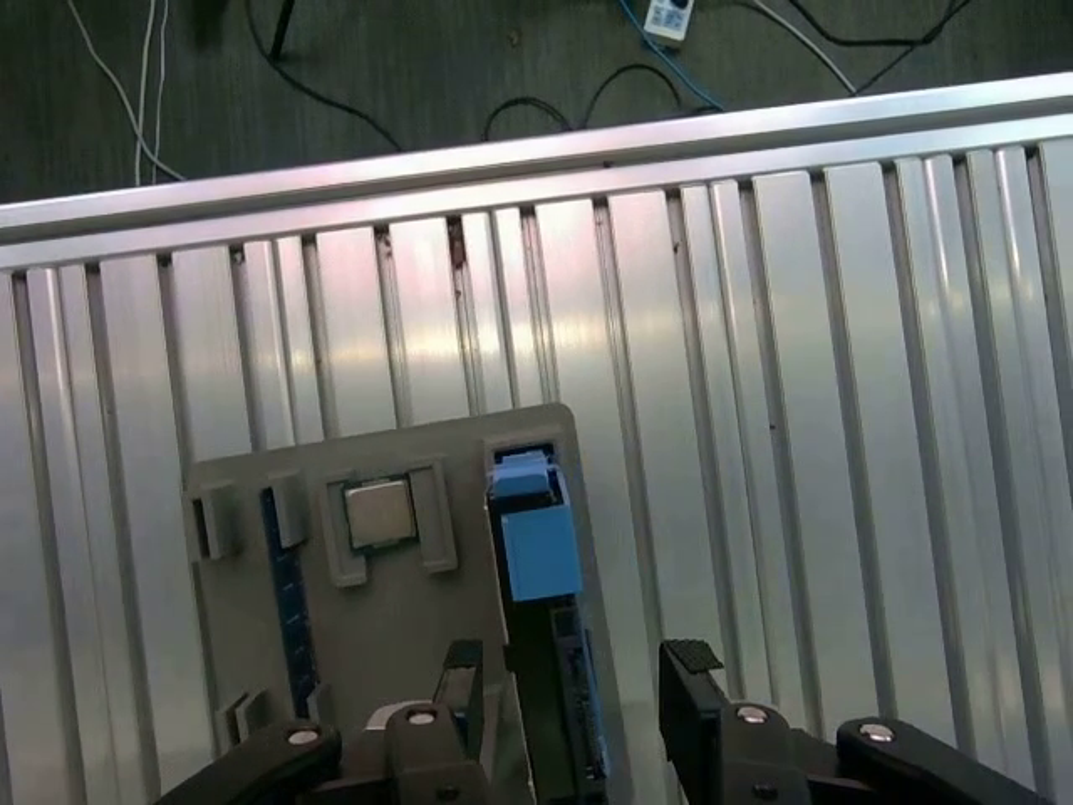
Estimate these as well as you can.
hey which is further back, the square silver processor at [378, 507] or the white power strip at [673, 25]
It would be the white power strip.
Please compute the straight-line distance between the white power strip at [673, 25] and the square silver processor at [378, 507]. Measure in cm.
Looks like 119.2 cm.
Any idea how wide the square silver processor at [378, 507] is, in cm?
Somewhere near 3.2 cm.
